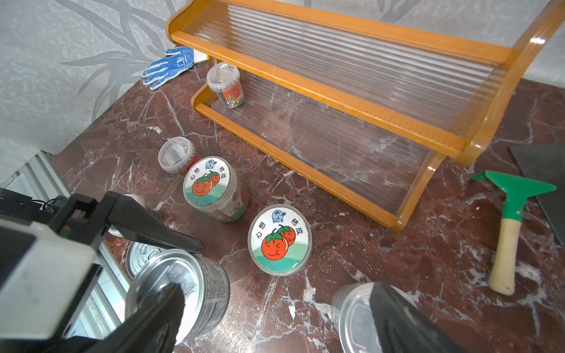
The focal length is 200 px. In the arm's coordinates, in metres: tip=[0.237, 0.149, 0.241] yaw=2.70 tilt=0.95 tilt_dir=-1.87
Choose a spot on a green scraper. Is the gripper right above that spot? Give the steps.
Green scraper: at (503, 180)
Spot straight below the gripper: (307, 288)
Gap right in the image ~ 0.278 m
Gap up in the image ~ 0.125 m
Image right, in the arm's axes = (cos(yaw), sin(yaw)) = (cos(2.70), sin(2.70)) = (-0.904, 0.427)
Image up, in the arm's axes = (-sin(yaw), cos(yaw)) = (-0.427, -0.904)
Move = gap right * image right + gap up * image up = 0.278 * (-0.904, 0.427) + 0.125 * (-0.427, -0.904) = (-0.305, 0.006) m
Target = tip + move = (0.237, 0.149) + (-0.305, 0.006) = (-0.068, 0.155) m
Length of the move = sqrt((-0.305)**2 + 0.006**2) = 0.305 m
Lined up (within 0.02 m)? 0.305 >= 0.02, so no
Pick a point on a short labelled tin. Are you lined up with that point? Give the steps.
Short labelled tin: at (173, 266)
Spot straight below the gripper: (307, 288)
Gap right in the image ~ -0.113 m
Gap up in the image ~ 0.016 m
Image right, in the arm's axes = (cos(yaw), sin(yaw)) = (cos(2.70), sin(2.70)) = (-0.904, 0.427)
Image up, in the arm's axes = (-sin(yaw), cos(yaw)) = (-0.427, -0.904)
Move = gap right * image right + gap up * image up = -0.113 * (-0.904, 0.427) + 0.016 * (-0.427, -0.904) = (0.095, -0.063) m
Target = tip + move = (0.237, 0.149) + (0.095, -0.063) = (0.332, 0.086) m
Length of the move = sqrt(0.095**2 + (-0.063)**2) = 0.114 m
Lined up (within 0.02 m)? 0.114 >= 0.02, so no
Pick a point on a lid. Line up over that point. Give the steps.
Lid: at (279, 241)
Spot straight below the gripper: (307, 288)
Gap right in the image ~ -0.026 m
Gap up in the image ~ 0.048 m
Image right, in the arm's axes = (cos(yaw), sin(yaw)) = (cos(2.70), sin(2.70)) = (-0.904, 0.427)
Image up, in the arm's axes = (-sin(yaw), cos(yaw)) = (-0.427, -0.904)
Move = gap right * image right + gap up * image up = -0.026 * (-0.904, 0.427) + 0.048 * (-0.427, -0.904) = (0.003, -0.054) m
Target = tip + move = (0.237, 0.149) + (0.003, -0.054) = (0.240, 0.095) m
Length of the move = sqrt(0.003**2 + (-0.054)**2) = 0.054 m
Lined up already (within 0.02 m)? 0.054 >= 0.02, so no
